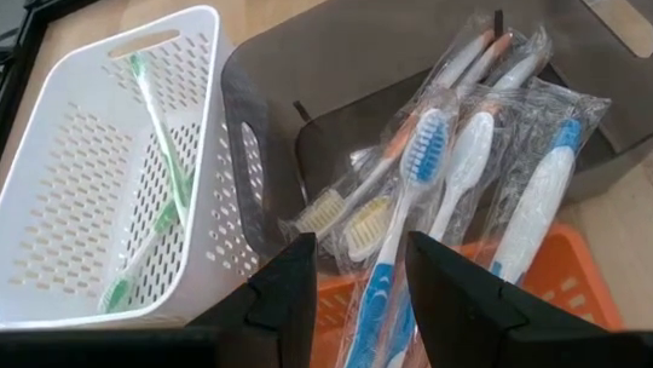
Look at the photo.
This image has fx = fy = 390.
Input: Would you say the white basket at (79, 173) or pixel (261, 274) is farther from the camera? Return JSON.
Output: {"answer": "white basket at (79, 173)"}
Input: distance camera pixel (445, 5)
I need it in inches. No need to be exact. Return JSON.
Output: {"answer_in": 9}
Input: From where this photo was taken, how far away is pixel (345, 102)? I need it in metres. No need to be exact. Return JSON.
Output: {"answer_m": 0.28}
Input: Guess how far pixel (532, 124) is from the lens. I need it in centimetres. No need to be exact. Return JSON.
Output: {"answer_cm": 15}
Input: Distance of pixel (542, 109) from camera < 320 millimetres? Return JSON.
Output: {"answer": true}
